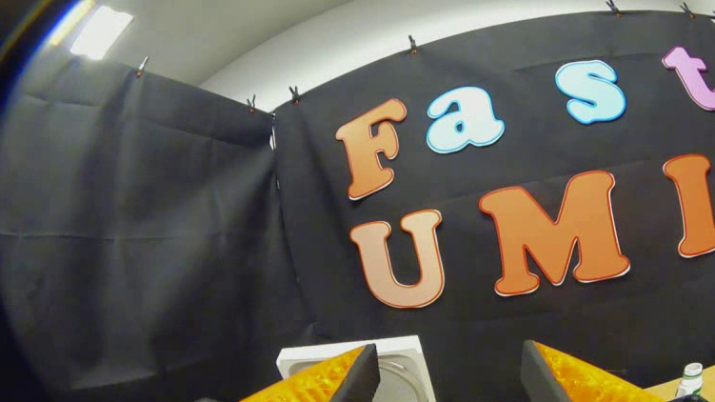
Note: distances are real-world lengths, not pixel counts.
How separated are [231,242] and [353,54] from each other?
3.415 feet

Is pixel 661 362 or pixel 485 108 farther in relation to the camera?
pixel 485 108

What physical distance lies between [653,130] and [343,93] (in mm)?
1061

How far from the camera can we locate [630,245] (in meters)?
0.471

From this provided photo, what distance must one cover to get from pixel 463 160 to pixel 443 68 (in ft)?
1.305

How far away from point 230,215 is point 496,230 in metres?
0.836

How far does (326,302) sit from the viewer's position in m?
1.051

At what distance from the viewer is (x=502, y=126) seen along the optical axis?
0.747m

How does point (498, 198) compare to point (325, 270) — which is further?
point (325, 270)

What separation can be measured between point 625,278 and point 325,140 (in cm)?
109.3

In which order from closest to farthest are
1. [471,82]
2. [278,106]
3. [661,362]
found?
[661,362]
[471,82]
[278,106]

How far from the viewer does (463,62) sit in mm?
865

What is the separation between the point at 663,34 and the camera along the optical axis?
1.395 feet

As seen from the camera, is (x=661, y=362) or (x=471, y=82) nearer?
(x=661, y=362)

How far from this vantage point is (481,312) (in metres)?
0.702

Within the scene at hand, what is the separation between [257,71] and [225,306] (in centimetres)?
161.1

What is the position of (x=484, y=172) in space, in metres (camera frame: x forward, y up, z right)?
(0.757, 0.090, 0.333)

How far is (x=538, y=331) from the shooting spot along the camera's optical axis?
0.588m

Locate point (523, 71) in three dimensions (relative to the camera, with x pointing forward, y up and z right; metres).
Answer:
(0.730, 0.452, 0.453)

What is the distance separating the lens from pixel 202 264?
2.682ft

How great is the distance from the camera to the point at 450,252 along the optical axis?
78.4 centimetres

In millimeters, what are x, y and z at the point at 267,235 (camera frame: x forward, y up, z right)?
(1082, -135, -338)

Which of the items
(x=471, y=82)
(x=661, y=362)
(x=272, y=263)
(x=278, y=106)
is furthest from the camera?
(x=278, y=106)
